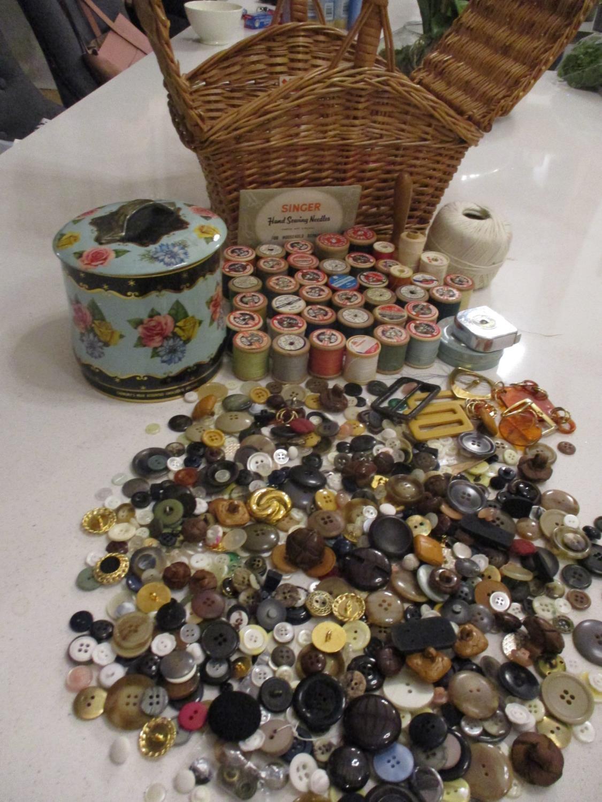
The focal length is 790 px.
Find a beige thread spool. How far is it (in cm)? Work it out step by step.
Position in the image: (361, 359)
Edge pixels: (356, 383), (365, 334)
Size in pixels = sqrt((365 - 356)^2 + (383 - 334)^2) = 50 px
Actual size ≈ 4.0 cm
Depth = focal length * actual size / size in pixels = 790 * 4.0 / 50 = 63.2 cm
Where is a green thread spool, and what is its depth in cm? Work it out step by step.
Position in the image: (250, 354)
Edge pixels: (247, 381), (253, 331)
Size in pixels = sqrt((253 - 247)^2 + (381 - 331)^2) = 50 px
Actual size ≈ 4.1 cm
Depth = focal length * actual size / size in pixels = 790 * 4.1 / 50 = 64.8 cm
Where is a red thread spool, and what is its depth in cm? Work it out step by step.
Position in the image: (326, 353)
Edge pixels: (324, 378), (327, 329)
Size in pixels = sqrt((327 - 324)^2 + (378 - 329)^2) = 49 px
Actual size ≈ 4.0 cm
Depth = focal length * actual size / size in pixels = 790 * 4.0 / 49 = 64.5 cm
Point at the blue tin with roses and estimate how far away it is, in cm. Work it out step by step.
Position in the image: (144, 297)
Edge pixels: (135, 200), (155, 399)
Size in pixels = sqrt((155 - 135)^2 + (399 - 200)^2) = 200 px
Actual size ≈ 14.9 cm
Depth = focal length * actual size / size in pixels = 790 * 14.9 / 200 = 58.9 cm
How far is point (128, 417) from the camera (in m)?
0.621
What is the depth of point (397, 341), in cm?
65.9
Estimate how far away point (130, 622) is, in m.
0.493
